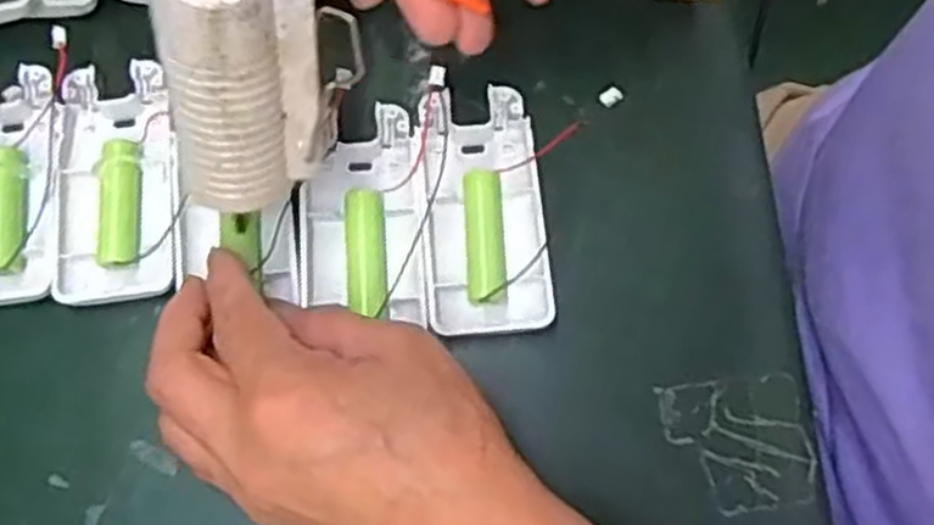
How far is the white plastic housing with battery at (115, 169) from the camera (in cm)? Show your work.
Endpoints: (134, 61), (124, 303)
Actual span ~ 9.4 cm
Span in the image = sqrt((134 - 124)**2 + (303 - 61)**2) = 242 px
Focal length ~ 930 px
Depth = focal length * actual span / span in the image = 930 * 9.4 / 242 = 36.1 cm
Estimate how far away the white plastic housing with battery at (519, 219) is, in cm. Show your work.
Endpoints: (489, 85), (502, 335)
Actual span ~ 9.5 cm
Span in the image = sqrt((502 - 489)**2 + (335 - 85)**2) = 250 px
Depth = focal length * actual span / span in the image = 930 * 9.5 / 250 = 35.3 cm
